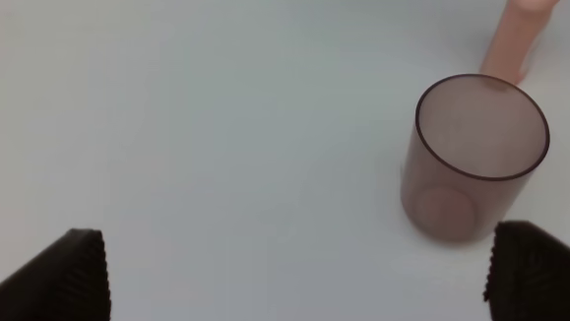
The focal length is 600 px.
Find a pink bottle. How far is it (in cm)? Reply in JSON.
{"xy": [523, 21], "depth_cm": 40.9}
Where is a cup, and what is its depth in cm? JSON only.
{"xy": [474, 155], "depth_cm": 38.8}
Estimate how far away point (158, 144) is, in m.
0.44
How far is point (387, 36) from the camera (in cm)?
50.2
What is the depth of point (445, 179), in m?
0.32
